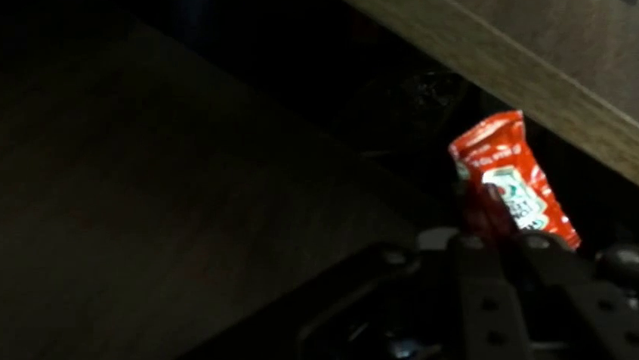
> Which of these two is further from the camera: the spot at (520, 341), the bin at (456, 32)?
bin at (456, 32)
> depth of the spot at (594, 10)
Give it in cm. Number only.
15.4
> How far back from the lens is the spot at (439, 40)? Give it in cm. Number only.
14.9
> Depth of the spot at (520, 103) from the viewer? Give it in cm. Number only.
15.1
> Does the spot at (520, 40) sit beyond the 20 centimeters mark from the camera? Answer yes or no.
No.
